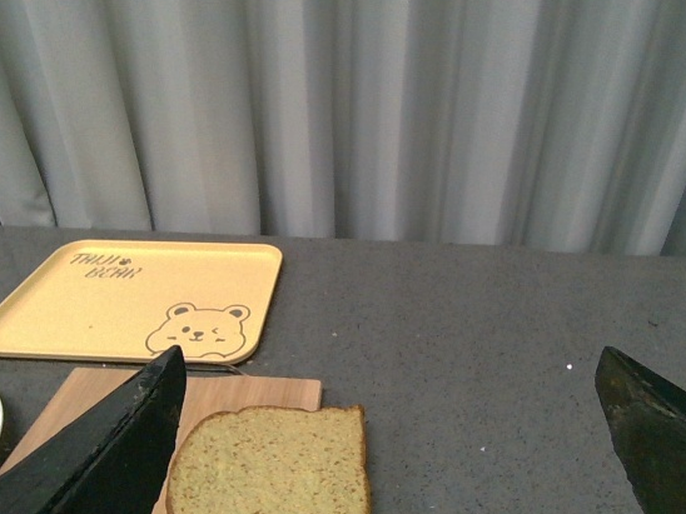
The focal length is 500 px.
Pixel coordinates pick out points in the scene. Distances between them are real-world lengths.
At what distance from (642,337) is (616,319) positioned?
0.110ft

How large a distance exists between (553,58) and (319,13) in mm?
299

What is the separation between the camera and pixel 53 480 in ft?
0.212

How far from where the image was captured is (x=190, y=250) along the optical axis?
692 mm

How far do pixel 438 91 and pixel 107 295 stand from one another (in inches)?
19.55

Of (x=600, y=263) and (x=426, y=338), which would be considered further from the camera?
(x=600, y=263)

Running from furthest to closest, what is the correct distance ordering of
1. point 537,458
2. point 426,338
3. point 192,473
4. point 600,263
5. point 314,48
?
point 600,263 > point 314,48 > point 426,338 > point 537,458 > point 192,473

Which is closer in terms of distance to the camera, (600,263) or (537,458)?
(537,458)

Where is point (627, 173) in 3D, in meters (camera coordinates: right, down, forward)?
(0.394, -0.116, 0.686)

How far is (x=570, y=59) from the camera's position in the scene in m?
0.625

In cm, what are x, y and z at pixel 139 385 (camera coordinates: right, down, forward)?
(-3.4, 2.2, 8.4)

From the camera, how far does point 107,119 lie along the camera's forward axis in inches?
25.13

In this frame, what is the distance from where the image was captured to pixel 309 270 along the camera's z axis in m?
0.656

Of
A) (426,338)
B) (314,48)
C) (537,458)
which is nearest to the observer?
(537,458)

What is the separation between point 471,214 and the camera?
2.356 ft

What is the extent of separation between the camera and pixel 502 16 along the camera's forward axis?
0.578m

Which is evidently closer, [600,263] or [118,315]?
[118,315]

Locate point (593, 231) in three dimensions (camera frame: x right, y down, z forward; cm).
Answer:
(36.3, -3.6, 71.9)

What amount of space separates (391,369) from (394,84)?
35.4 centimetres

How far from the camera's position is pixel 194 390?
0.456 metres

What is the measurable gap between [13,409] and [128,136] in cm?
37.1

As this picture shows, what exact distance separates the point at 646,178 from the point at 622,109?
118 millimetres

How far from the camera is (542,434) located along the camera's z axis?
431mm
